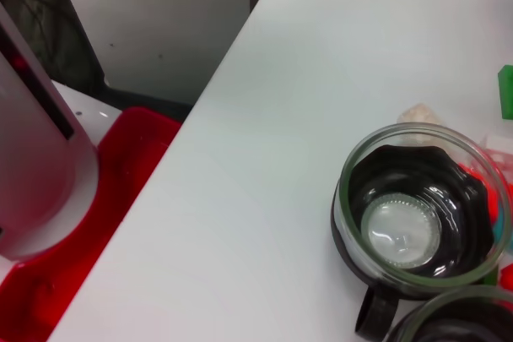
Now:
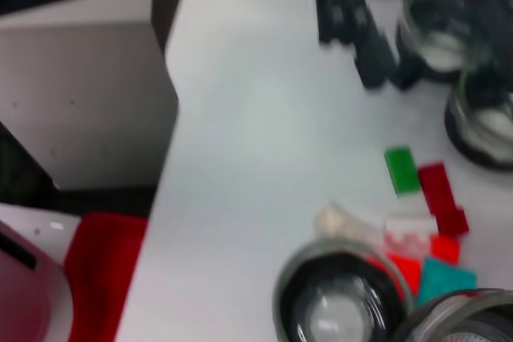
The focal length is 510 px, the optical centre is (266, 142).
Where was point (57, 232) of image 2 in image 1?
[100, 118]
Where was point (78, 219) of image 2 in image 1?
[119, 112]
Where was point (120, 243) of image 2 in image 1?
[156, 147]
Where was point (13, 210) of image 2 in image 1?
[61, 88]
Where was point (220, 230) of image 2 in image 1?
[289, 102]
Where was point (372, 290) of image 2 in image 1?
[451, 202]
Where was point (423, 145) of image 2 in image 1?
out of view
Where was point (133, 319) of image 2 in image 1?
[173, 165]
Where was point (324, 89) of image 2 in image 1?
out of view
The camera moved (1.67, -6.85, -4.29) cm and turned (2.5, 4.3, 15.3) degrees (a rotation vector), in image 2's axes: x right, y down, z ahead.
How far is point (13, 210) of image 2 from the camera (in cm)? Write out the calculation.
In image 1: (61, 88)
Lens distortion: small
Corrected for the turn = (61, 88) rotated by (-2.5, -4.3, -15.3) degrees = (11, 172)
Disparity in y = 172 − 210 = -38 px
Pixels from centre = 172 − 142 = 30 px
Depth = (focal length × move down − pixels from centre × move ahead) / disparity = (510 × (-6.85) − 30 × (-4.29)) / (-38) = (-3493.5 − (-128.7)) / (-38) = -3364.8 / (-38) = 88.5 cm
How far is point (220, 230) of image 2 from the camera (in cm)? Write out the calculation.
In image 1: (289, 102)
Lens distortion: small
Corrected for the turn = (289, 102) rotated by (-2.5, -4.3, -15.3) degrees = (243, 125)
Disparity in y = 125 − 230 = -105 px
Pixels from centre = 125 − 142 = -17 px
Depth = (focal length × move down − pixels from centre × move ahead) / disparity = (510 × (-6.85) − (-17) × (-4.29)) / (-105) = (-3493.5 − 72.93) / (-105) = -3566.43 / (-105) = 34.0 cm
